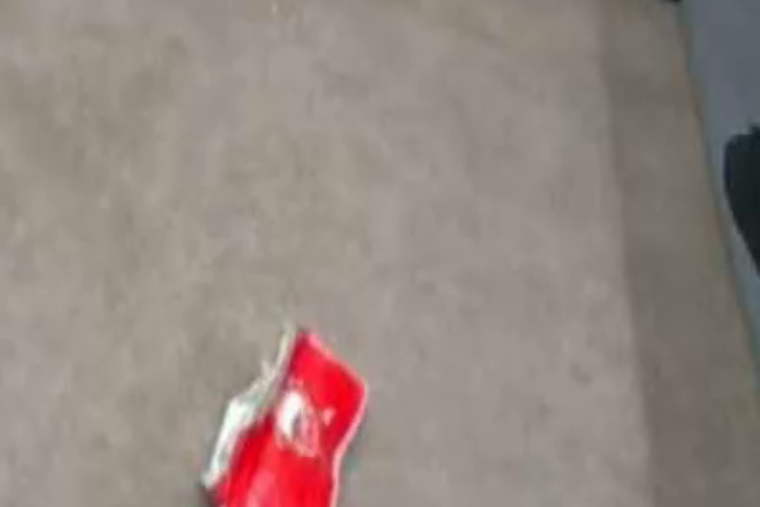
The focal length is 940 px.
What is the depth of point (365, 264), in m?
0.840
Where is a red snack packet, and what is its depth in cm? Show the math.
Position in the image: (288, 427)
Opposite edges: (216, 445), (338, 477)
Size in pixels = √((338 − 216)² + (477 − 445)²) = 126 px
True size ≈ 8.8 cm
Distance from the camera = focal length × true size ÷ size in pixels = 940 × 8.8 ÷ 126 = 65.7 cm
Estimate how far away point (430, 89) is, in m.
1.096
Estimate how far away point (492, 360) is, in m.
0.793
